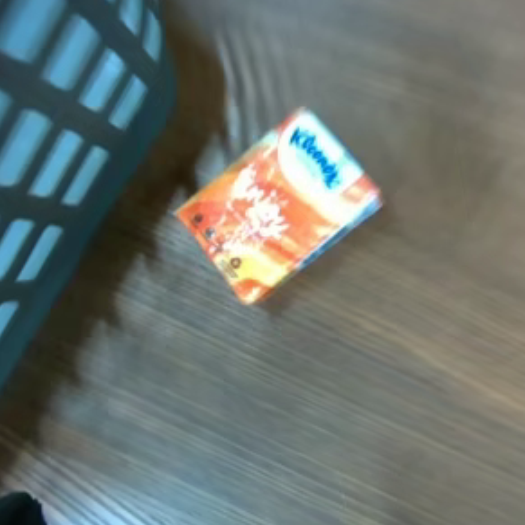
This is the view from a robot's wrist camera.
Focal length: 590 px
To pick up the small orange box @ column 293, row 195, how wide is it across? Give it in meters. 0.051 meters
